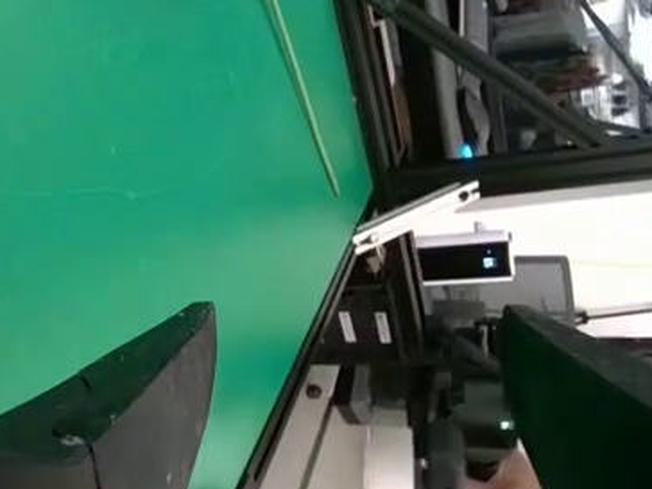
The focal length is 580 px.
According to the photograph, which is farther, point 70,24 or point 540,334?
point 70,24

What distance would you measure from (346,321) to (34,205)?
558mm

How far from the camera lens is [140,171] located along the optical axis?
25.9 centimetres

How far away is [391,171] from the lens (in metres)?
0.656

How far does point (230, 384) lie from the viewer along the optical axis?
319 mm

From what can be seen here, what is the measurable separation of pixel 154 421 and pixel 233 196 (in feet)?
0.898

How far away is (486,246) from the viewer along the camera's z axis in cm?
185.9

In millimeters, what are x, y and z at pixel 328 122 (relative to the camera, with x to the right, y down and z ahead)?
(1, -110, 524)

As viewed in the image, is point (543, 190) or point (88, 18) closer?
point (88, 18)

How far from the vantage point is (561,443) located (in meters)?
0.084

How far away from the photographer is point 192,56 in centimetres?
30.7

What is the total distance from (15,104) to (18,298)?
0.223 feet

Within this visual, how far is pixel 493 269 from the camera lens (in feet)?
6.083

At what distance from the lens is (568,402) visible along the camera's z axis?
0.266 feet

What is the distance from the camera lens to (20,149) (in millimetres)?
196

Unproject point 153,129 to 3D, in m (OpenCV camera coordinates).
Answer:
(-0.083, -0.055, 0.269)

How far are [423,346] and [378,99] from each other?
0.314m

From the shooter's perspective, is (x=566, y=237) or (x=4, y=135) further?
(x=566, y=237)

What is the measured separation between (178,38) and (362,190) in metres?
0.344

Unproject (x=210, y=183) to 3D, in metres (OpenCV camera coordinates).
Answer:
(-0.064, -0.034, 0.317)

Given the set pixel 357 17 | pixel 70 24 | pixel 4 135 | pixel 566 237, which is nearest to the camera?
pixel 4 135

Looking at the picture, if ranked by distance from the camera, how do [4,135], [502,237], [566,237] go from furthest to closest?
[566,237]
[502,237]
[4,135]

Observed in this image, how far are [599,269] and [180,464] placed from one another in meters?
2.998
